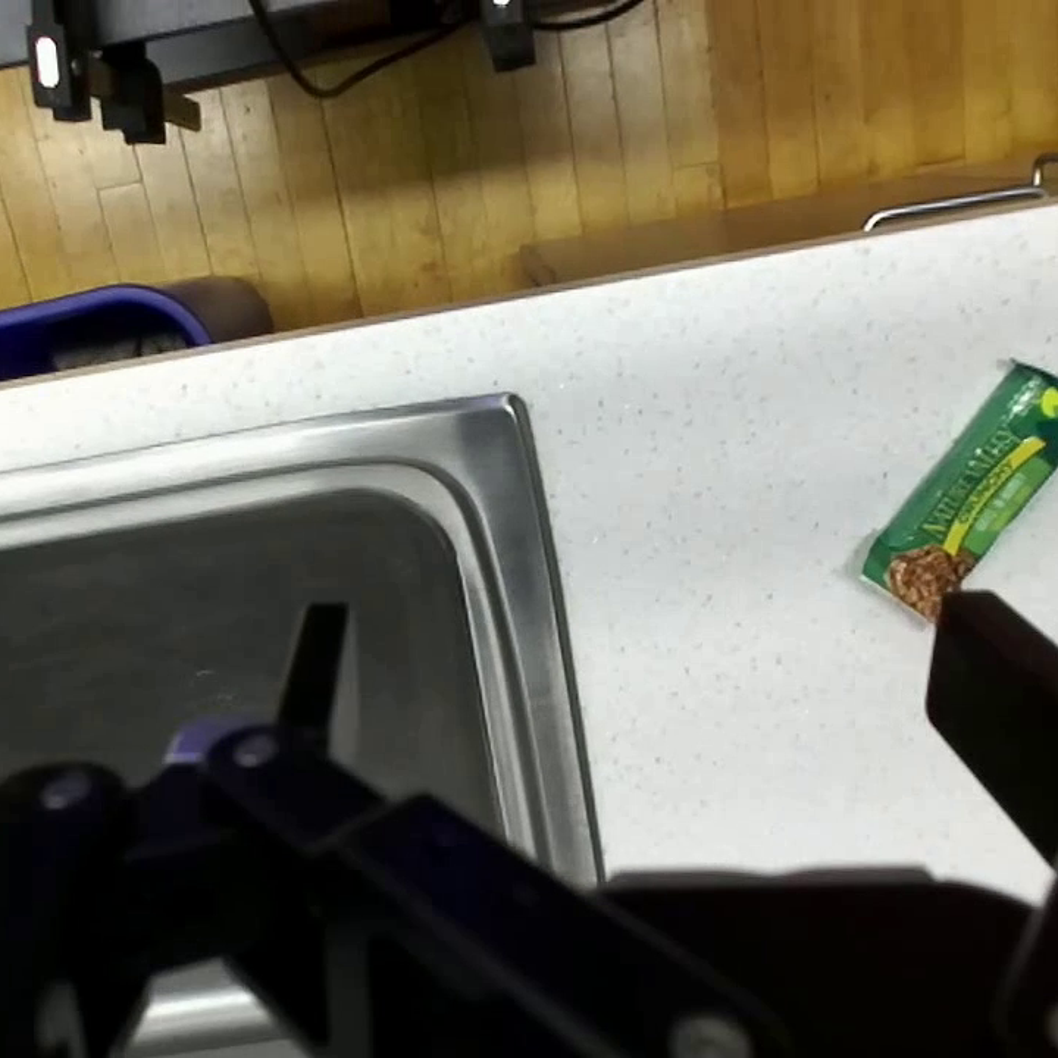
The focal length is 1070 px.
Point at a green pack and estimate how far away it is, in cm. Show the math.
Pixel: (988, 494)
Edge pixels: (942, 457), (1017, 516)
Apparent size = √((1017 − 942)² + (516 − 457)²) = 95 px
True size ≈ 4.5 cm
Depth = focal length × true size / apparent size = 1070 × 4.5 / 95 = 50.7 cm
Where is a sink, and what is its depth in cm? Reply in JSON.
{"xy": [526, 631], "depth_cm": 55.7}
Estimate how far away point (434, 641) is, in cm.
69.6
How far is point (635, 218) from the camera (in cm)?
134.5
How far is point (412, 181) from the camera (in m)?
1.331
